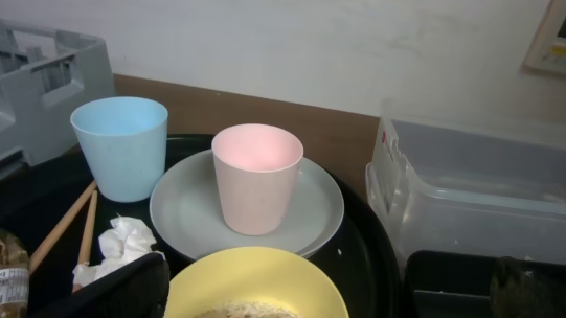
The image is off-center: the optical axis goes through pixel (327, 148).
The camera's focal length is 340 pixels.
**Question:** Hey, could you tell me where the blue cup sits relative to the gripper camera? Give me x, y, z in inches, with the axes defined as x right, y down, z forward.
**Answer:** (-8.2, -1.0, 13.3)

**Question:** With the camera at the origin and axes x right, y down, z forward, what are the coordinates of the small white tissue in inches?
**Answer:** (-5.6, 2.6, 9.4)

